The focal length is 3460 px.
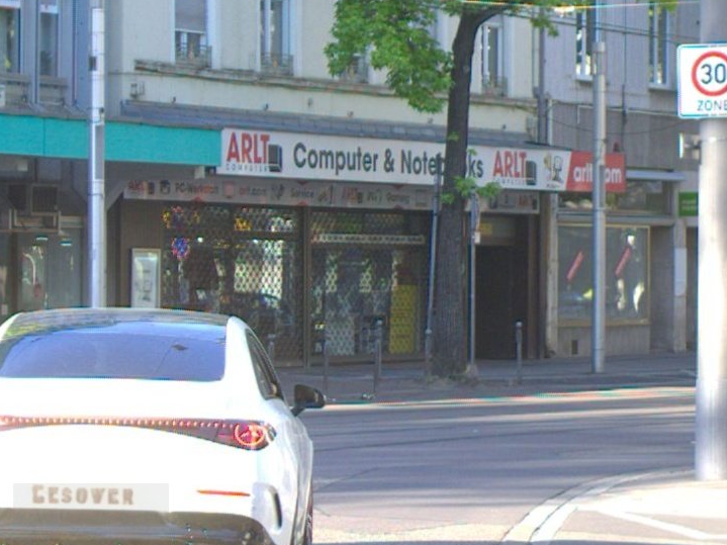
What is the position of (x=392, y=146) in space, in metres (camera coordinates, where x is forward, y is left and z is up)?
(58.10, -0.48, 2.11)

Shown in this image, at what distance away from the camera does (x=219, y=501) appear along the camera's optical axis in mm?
15226

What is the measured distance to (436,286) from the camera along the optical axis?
63967 millimetres

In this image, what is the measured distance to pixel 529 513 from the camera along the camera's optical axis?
83.0 ft

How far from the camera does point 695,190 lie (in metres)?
72.8

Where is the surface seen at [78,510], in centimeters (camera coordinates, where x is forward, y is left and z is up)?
(1538, 127, -105)

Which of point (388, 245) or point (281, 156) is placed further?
point (388, 245)

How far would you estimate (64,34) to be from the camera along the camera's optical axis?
178ft

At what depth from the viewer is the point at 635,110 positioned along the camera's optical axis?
206 feet

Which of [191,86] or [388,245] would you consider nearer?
[191,86]

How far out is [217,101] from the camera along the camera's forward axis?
5695cm

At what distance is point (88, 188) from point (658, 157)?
1995 centimetres

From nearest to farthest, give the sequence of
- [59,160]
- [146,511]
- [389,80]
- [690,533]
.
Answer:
[146,511], [690,533], [59,160], [389,80]

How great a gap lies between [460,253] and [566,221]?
3.92 m

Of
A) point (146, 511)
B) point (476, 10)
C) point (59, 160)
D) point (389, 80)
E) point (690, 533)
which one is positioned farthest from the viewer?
point (389, 80)

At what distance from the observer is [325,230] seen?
5987cm

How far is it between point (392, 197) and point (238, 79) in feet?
17.2

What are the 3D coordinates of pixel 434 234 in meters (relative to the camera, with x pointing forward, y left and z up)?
(63.60, -1.29, 0.70)

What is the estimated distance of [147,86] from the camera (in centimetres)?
5550

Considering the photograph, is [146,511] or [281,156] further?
[281,156]

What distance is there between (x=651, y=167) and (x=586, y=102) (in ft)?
7.49

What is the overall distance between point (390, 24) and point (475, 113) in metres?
10.2

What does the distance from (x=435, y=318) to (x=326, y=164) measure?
8.38 m
